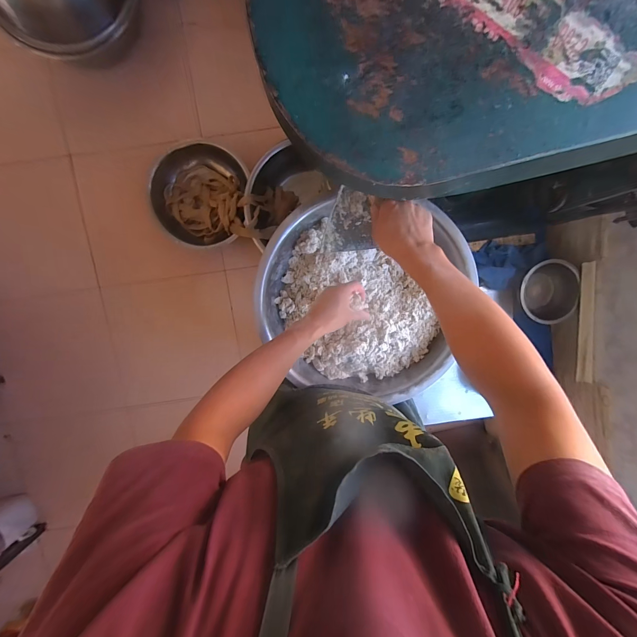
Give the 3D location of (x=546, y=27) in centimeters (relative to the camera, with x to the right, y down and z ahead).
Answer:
(19.2, -24.4, 24.9)

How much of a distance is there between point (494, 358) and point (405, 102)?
0.942 ft

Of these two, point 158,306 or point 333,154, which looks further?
point 158,306

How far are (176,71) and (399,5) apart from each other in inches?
59.47

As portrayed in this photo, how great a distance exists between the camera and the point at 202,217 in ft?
4.372

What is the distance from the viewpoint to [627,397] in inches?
30.80

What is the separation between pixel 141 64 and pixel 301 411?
1643mm

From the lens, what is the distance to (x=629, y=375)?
0.774 metres

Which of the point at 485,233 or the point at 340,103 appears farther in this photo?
the point at 485,233

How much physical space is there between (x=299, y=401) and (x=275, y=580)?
30.3cm

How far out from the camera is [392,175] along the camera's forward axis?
271mm

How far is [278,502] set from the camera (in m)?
0.275

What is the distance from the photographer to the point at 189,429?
381mm

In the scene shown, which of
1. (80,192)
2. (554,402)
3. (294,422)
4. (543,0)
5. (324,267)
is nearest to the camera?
(543,0)

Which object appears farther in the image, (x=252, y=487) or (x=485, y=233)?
(x=485, y=233)

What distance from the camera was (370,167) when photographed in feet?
0.883

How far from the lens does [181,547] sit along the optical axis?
0.744 ft

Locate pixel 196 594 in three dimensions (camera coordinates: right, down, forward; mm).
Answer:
(-80, 181, 194)

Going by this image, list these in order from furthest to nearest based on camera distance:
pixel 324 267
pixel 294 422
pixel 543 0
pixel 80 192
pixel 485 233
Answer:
pixel 80 192
pixel 485 233
pixel 324 267
pixel 294 422
pixel 543 0

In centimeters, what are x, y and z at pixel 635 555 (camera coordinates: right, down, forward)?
(22.1, 16.6, 20.7)

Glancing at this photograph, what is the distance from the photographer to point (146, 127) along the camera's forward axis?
1.382 m

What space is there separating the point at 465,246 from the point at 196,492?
0.593 m

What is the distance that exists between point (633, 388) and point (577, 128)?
0.849 meters
